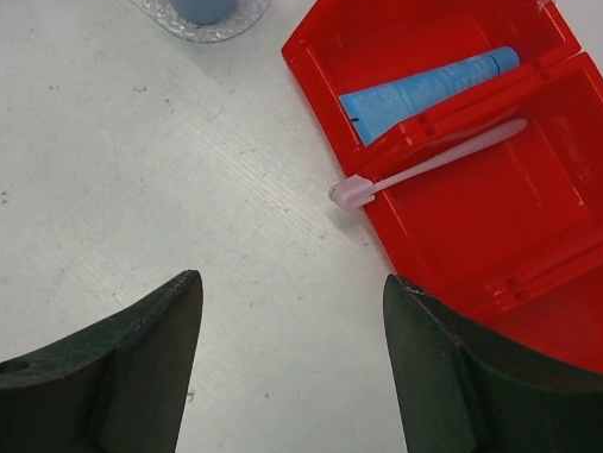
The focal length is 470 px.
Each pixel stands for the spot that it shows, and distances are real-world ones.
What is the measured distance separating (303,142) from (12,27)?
290 millimetres

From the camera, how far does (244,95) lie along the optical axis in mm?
405

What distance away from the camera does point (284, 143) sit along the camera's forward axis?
397 millimetres

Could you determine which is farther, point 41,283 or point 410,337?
point 41,283

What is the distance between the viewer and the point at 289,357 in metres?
0.37

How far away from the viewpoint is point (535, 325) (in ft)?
1.20

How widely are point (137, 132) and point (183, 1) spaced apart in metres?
0.11

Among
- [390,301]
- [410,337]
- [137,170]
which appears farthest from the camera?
[137,170]

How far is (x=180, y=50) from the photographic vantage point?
0.41 m

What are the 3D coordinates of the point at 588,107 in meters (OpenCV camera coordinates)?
(0.199, -0.083, 0.323)

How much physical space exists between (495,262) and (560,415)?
34.7 cm

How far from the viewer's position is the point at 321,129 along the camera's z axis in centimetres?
39.8

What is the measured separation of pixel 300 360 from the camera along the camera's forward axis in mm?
370

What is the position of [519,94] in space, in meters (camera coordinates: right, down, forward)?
(0.146, -0.089, 0.313)

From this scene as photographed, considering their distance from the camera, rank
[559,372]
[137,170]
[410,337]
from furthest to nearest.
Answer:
[137,170], [410,337], [559,372]

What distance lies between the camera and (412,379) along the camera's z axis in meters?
0.11

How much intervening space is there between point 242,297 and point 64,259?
0.15 meters

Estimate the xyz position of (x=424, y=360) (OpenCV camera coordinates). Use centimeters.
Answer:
(2.7, 3.0, 10.4)

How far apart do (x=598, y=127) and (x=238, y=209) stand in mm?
273

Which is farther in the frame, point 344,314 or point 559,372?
point 344,314

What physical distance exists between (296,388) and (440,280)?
0.462 ft

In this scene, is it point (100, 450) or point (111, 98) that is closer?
point (100, 450)

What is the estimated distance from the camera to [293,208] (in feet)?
1.27
